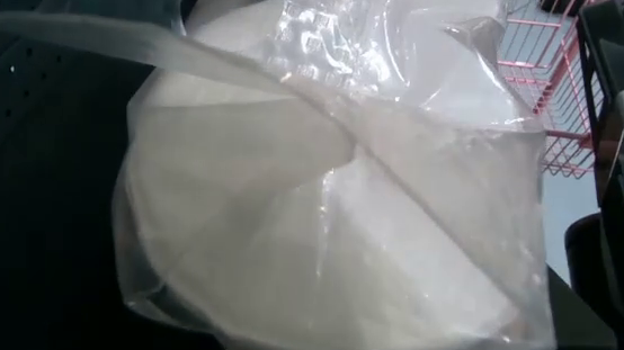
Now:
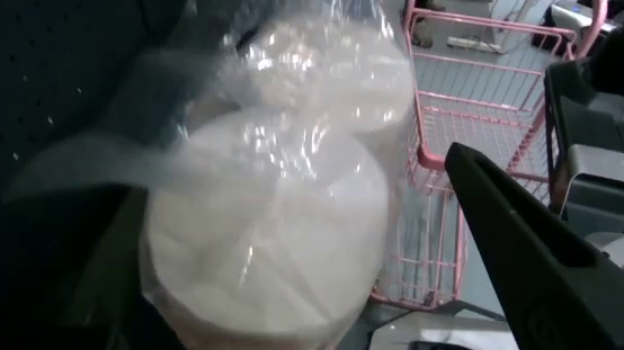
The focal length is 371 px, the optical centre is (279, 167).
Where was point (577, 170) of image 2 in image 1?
out of view
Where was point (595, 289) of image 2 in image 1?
on the gripper
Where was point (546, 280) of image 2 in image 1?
on the gripper
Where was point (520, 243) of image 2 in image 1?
on the gripper
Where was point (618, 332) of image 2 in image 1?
on the gripper
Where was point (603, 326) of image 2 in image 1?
on the gripper
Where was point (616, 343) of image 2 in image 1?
on the gripper
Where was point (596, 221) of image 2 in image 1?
out of view
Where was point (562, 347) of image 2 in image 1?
on the gripper
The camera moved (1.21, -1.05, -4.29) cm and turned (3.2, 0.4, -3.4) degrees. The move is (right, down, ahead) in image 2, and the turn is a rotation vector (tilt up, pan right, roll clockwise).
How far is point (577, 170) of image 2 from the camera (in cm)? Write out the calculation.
Same point in image 1: out of view, so can't triangulate
Depth by eye ≈ 41.2 cm
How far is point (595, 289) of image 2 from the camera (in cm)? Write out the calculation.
Same point in image 1: it moves with the camera, so can't triangulate
Depth by eye ≈ 7.3 cm
